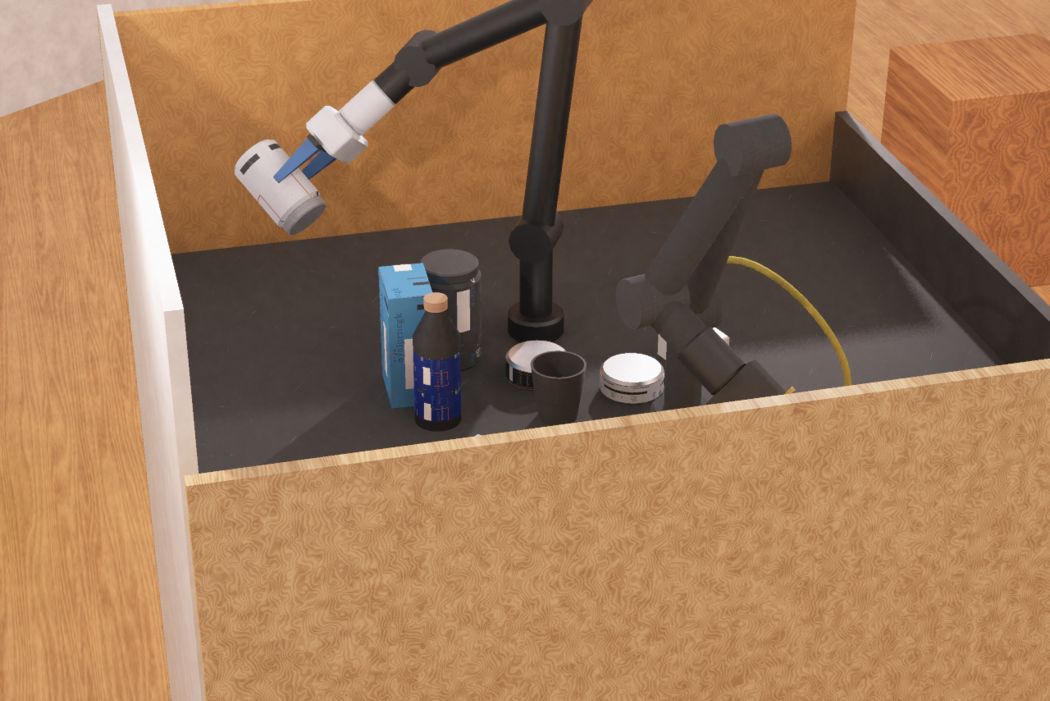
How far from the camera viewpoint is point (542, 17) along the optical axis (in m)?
2.566

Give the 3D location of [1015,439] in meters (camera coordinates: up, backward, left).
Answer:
(-0.101, -2.262, -0.558)

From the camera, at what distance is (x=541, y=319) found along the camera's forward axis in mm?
2762

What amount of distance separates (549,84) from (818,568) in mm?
737

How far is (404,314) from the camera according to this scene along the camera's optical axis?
255.5 centimetres

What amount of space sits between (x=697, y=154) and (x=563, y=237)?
0.280 metres

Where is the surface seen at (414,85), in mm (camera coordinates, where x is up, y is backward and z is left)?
(367, -2761, 153)

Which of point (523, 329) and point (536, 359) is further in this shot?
point (523, 329)

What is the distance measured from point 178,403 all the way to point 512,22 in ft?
2.598

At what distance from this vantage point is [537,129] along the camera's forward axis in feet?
8.622

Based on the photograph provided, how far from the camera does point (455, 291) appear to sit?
263.7 cm

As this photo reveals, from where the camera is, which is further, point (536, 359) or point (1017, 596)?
point (536, 359)

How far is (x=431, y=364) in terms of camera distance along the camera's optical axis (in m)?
2.523

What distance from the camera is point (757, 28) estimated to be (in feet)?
10.161

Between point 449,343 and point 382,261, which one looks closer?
point 449,343

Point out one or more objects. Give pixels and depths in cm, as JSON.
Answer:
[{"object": "can", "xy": [632, 378], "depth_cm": 262.2}, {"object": "jar", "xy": [283, 196], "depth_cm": 276.0}]

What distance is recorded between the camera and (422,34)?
2.773 m

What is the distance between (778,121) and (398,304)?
1.876ft
